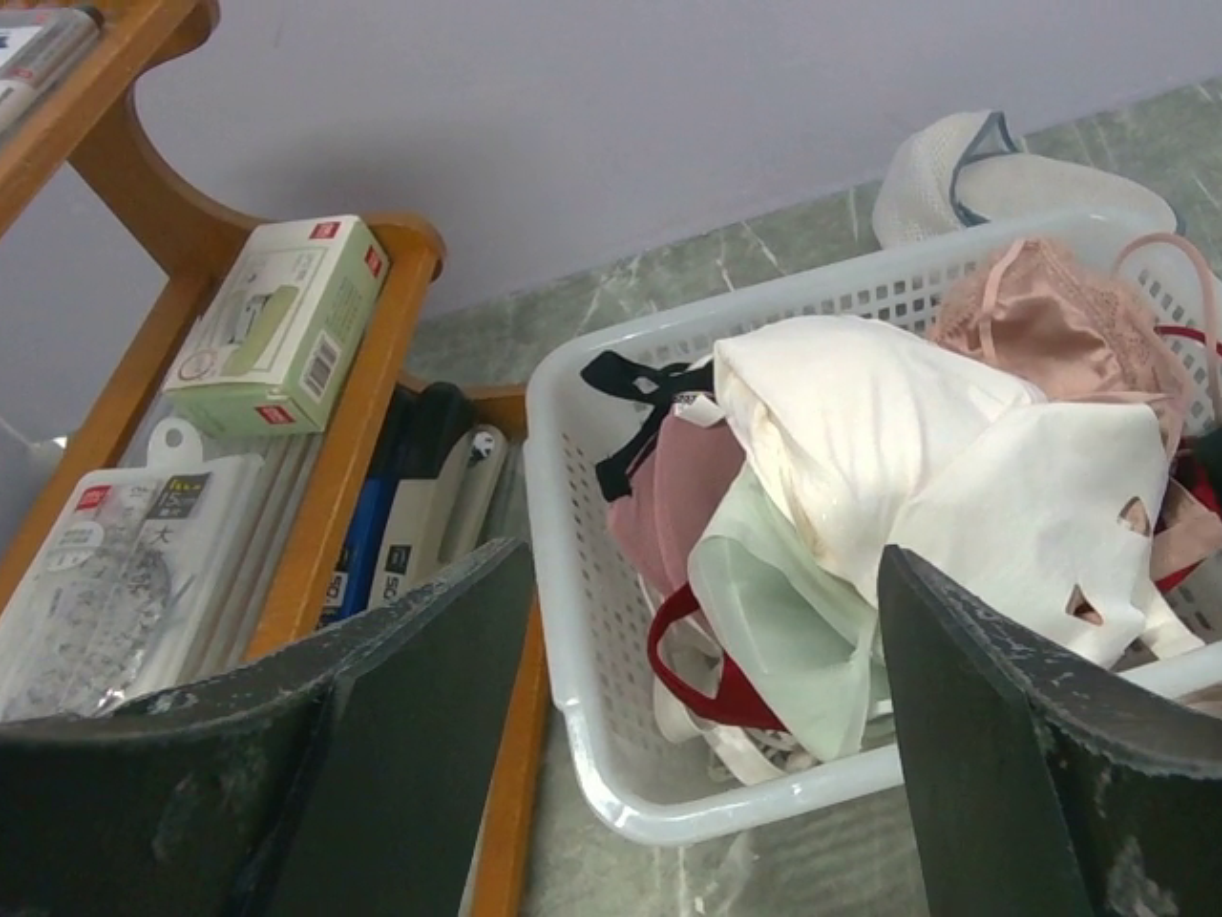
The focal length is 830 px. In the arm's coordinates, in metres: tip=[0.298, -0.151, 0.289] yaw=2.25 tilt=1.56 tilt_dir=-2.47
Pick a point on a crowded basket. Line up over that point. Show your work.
Crowded basket: pixel (579, 631)
Going straight down, the gripper lands at: (799, 892)
Gap right in the image ≈ -0.082 m
Gap up in the image ≈ 0.079 m
Image right, in the arm's axes = (cos(yaw), sin(yaw)) = (cos(2.25), sin(2.25)) = (-0.628, 0.778)
Image up, in the arm's axes = (-sin(yaw), cos(yaw)) = (-0.778, -0.628)
Move = gap right × image right + gap up × image up = -0.082 × (-0.628, 0.778) + 0.079 × (-0.778, -0.628) = (-0.010, -0.113) m
New position = tip + move = (0.298, -0.151) + (-0.010, -0.113) = (0.288, -0.264) m
Distance to move = √((-0.010)² + (-0.113)²) = 0.113 m
Lined up already (within 0.02 m)? 0.113 ≥ 0.02, so no
